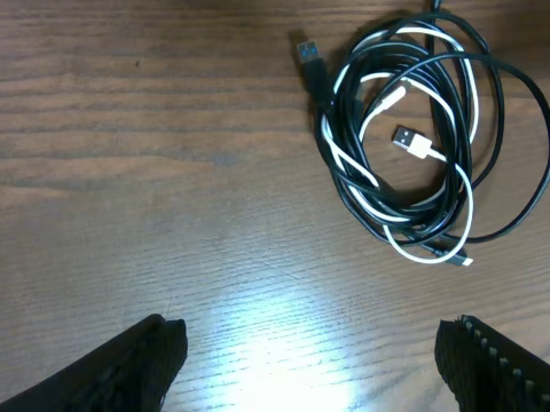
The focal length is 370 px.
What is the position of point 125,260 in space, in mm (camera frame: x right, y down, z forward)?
(-94, 35, 247)

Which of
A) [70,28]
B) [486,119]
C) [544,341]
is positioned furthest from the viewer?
[544,341]

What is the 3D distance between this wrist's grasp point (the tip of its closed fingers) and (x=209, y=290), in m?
0.171

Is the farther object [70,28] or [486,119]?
[486,119]

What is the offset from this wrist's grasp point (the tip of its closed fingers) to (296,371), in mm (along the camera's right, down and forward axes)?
(7, 87, 175)

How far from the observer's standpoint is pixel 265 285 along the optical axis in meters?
0.261

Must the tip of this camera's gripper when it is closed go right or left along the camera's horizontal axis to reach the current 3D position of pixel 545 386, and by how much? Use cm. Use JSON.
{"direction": "right", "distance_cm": 3.7}

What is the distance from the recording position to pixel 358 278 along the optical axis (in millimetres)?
270

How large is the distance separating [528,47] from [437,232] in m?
0.168

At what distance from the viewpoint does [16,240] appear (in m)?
0.237

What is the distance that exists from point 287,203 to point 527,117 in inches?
8.10

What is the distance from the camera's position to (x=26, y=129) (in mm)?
232

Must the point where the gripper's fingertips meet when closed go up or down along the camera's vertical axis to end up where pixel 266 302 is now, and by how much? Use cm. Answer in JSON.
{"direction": "down", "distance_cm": 3.4}

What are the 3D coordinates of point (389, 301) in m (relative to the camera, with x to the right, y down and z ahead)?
(0.087, 0.073, 0.275)

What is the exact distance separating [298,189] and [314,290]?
2.89 inches

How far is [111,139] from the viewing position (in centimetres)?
23.9

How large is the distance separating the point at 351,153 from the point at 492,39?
15.1 centimetres

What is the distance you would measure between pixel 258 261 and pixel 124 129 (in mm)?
119

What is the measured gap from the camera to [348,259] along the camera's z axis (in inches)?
10.53

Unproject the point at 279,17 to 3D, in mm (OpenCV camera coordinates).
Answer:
(3, -124, 245)

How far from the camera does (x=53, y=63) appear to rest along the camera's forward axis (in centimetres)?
23.1

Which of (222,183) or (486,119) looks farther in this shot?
(486,119)

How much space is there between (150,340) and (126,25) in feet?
0.691

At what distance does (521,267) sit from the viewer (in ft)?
0.949

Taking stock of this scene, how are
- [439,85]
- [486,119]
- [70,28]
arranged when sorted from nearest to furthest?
[70,28]
[439,85]
[486,119]

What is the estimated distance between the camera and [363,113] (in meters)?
0.250
